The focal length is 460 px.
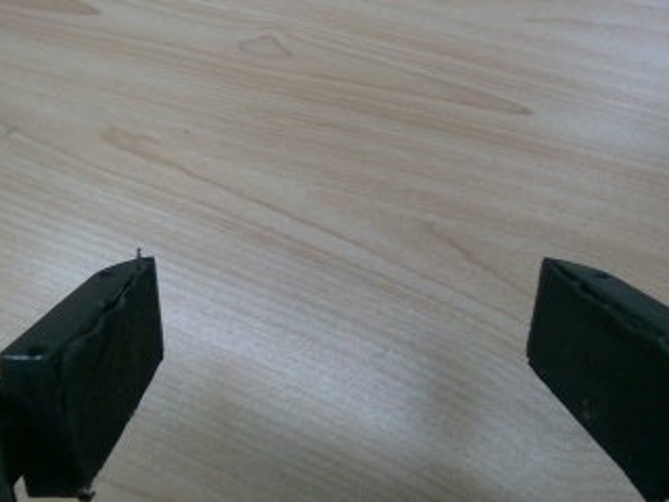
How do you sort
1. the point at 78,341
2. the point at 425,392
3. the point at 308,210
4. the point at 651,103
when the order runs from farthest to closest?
the point at 651,103 > the point at 308,210 > the point at 425,392 > the point at 78,341

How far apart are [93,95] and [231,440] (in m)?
0.133

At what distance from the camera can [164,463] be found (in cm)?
11.7

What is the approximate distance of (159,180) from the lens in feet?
0.494

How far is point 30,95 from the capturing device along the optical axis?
16.3 centimetres

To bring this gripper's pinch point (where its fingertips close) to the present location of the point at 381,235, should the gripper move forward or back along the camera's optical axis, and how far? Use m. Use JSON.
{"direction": "forward", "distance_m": 0.033}

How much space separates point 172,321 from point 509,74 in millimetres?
149

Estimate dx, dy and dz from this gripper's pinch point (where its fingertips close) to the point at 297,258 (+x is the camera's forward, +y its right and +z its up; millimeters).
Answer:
(29, -13, 4)

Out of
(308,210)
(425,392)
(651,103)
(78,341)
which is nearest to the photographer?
(78,341)

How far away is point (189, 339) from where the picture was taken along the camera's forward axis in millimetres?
130

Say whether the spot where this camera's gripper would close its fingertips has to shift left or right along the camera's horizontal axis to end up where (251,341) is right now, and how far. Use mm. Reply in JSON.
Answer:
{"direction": "left", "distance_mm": 26}

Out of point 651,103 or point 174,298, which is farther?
point 651,103

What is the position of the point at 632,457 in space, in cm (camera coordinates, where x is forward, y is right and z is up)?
(7.3, 4.6, -3.2)

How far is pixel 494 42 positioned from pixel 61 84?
168mm

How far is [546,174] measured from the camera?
0.517ft

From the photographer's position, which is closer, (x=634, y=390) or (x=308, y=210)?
(x=634, y=390)

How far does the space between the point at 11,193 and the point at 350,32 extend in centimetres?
13.8

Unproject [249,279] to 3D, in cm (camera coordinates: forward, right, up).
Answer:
(13.8, -2.6, -0.9)

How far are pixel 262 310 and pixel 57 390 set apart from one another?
77mm

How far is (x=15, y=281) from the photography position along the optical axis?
0.135 metres

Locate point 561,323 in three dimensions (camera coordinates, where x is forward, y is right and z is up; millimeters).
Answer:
(88, 42, -14)

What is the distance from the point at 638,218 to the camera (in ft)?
0.500

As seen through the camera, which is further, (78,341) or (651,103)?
(651,103)

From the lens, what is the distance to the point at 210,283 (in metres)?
0.137

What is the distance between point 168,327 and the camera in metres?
0.131

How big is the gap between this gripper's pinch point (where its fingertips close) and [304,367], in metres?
0.033

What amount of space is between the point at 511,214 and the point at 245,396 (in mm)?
100
